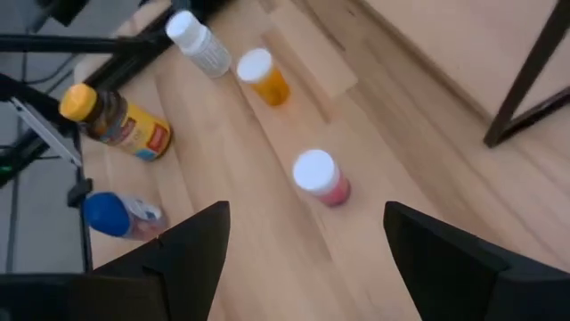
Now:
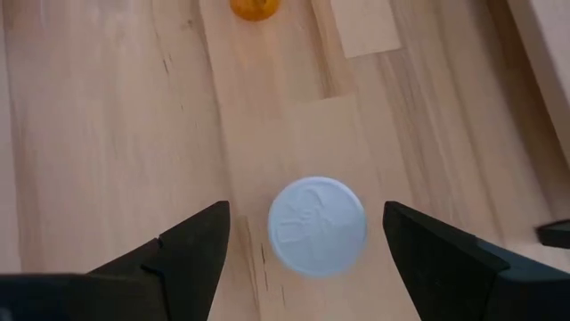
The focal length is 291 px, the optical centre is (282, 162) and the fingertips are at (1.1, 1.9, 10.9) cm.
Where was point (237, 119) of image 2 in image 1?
[286, 155]
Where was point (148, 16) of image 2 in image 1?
[230, 125]
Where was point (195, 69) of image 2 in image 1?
[259, 140]
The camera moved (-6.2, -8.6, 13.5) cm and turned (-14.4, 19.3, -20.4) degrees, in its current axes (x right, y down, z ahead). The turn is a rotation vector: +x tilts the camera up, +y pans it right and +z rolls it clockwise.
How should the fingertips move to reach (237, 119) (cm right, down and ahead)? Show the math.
Same point in image 1: (286, 155)
Lens distortion: small
Corrected for the turn = (286, 155) rotated by (14.4, -19.3, 20.4) degrees = (201, 62)
Parallax in y = 62 - 119 = -57 px
Pixels from centre = 62 - 162 = -100 px
Depth = (focal length * move down - pixels from centre * move ahead) / parallax = (291 * (-8.6) - (-100) * 13.5) / (-57) = (-2502.6 - (-1350)) / (-57) = -1152.6 / (-57) = 20.2 cm
Right of the camera = (x - centre x) * depth / focal length = (237 - 282) * 20.2 / 291 = -3.1 cm
Down from the camera = (y - centre y) * depth / focal length = (119 - 162) * 20.2 / 291 = -3.0 cm
From the fingertips = (right, down, depth) - fingertips = (-3.1, -3.0, 20.2) - (1.1, 1.9, 10.9) = (-4.2, -4.9, 9.3) cm
Is that point where the fingertips would close? no
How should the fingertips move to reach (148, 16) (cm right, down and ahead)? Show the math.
Same point in image 1: (230, 125)
Lens distortion: small, but the shift is too small to rely on once the turn is undone
Estimated depth: about 20.8 cm
Right of the camera: about -9.7 cm
Down from the camera: about -10.6 cm
From the fingertips = (right, down, depth) - fingertips = (-9.7, -10.6, 20.8) - (1.1, 1.9, 10.9) = (-10.8, -12.5, 9.9) cm
Is that point where the fingertips would close? no
